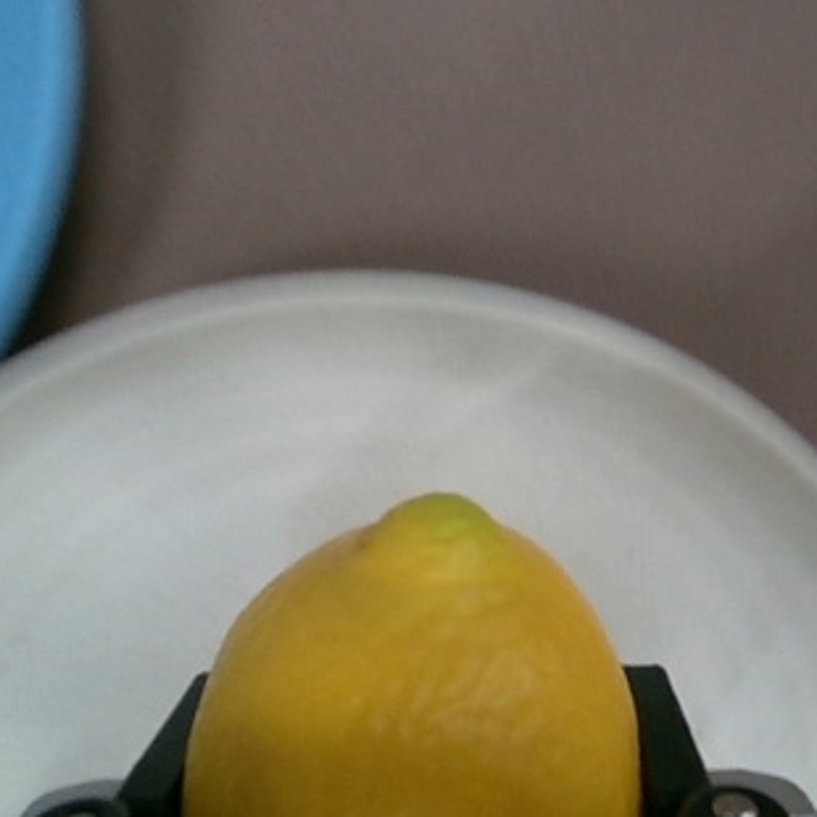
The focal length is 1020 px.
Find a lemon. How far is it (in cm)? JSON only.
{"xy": [412, 757], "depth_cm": 10.6}
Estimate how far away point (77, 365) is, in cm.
17.6
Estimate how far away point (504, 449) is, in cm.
19.8
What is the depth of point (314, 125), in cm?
19.9
